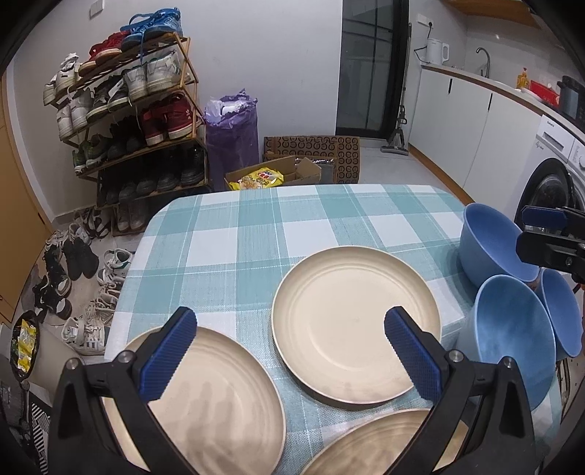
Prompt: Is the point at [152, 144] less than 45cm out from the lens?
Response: Nope.

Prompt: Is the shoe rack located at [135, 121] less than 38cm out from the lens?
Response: Nope.

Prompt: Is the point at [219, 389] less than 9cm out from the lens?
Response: Nope.

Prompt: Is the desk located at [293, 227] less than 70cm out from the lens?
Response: Yep.

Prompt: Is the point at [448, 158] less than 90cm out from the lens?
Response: Nope.

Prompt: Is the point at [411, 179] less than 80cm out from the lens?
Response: Nope.

